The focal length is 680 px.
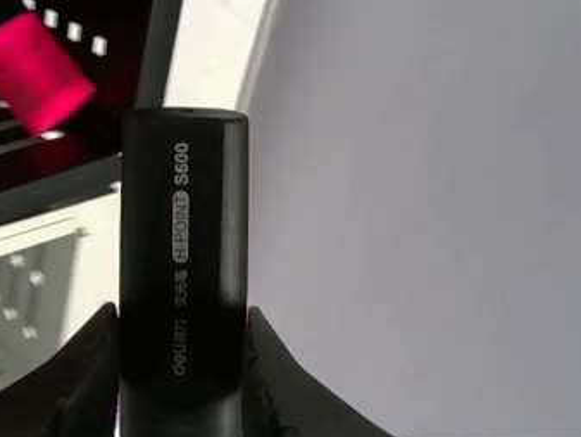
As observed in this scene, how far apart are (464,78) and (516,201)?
83mm

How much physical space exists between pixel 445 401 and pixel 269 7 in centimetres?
31.2

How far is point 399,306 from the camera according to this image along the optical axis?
0.51 m

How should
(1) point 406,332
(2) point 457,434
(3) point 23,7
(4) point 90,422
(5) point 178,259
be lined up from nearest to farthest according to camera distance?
(2) point 457,434
(4) point 90,422
(5) point 178,259
(3) point 23,7
(1) point 406,332

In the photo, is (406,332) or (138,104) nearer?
(138,104)

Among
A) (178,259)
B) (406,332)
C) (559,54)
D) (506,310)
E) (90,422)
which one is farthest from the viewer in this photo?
(406,332)

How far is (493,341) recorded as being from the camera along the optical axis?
1.558 ft

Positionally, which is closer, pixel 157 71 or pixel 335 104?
pixel 157 71

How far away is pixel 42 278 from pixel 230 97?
0.29 m

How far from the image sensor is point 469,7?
16.77 inches

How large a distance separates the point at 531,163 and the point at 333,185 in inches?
5.56

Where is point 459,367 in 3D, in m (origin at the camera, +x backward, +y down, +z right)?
(-0.495, 0.106, 0.119)

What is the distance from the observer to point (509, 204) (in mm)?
444

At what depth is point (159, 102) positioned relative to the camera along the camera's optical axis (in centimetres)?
20.8

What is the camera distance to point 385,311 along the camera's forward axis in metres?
0.52

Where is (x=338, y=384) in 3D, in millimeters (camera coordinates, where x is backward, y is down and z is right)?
(-561, 136, 38)

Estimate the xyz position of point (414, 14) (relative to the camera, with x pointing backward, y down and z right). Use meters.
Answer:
(-0.445, -0.130, 0.078)

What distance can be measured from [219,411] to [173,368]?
0.01m

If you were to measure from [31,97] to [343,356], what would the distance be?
0.40 metres

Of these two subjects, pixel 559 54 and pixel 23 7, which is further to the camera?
pixel 559 54

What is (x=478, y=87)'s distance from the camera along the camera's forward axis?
436 millimetres

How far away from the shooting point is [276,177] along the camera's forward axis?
540 millimetres

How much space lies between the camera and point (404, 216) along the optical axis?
48.8 cm
